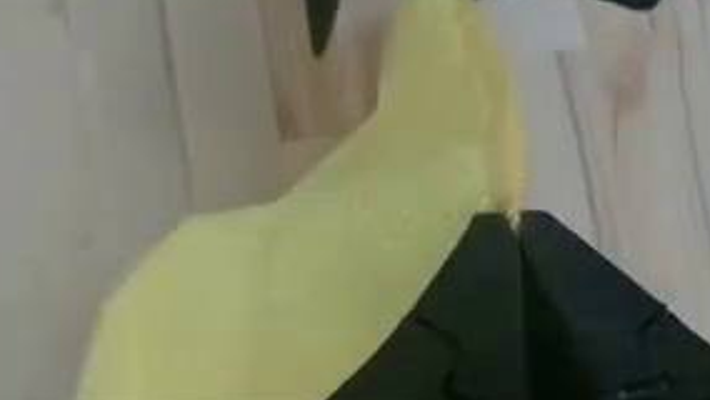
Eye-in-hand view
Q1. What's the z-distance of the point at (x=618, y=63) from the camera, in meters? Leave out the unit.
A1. 0.438

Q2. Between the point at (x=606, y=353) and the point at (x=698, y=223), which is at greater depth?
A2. point at (x=698, y=223)

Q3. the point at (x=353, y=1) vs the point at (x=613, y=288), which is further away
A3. point at (x=353, y=1)

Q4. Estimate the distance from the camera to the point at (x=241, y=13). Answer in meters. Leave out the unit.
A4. 0.395

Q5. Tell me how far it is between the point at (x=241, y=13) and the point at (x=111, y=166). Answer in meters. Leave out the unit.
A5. 0.094

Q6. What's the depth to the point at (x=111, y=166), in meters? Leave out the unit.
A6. 0.377

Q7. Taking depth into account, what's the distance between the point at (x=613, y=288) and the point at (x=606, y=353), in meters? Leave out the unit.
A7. 0.014

